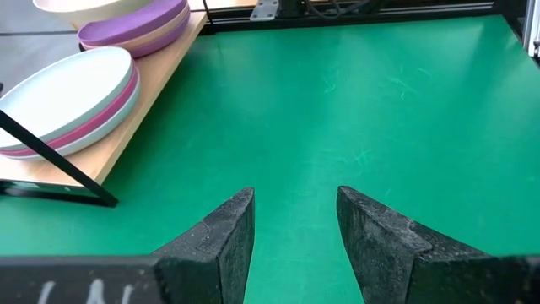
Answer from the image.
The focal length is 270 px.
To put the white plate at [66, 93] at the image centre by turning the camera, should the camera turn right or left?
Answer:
left
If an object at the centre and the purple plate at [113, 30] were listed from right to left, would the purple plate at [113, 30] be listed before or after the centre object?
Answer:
after
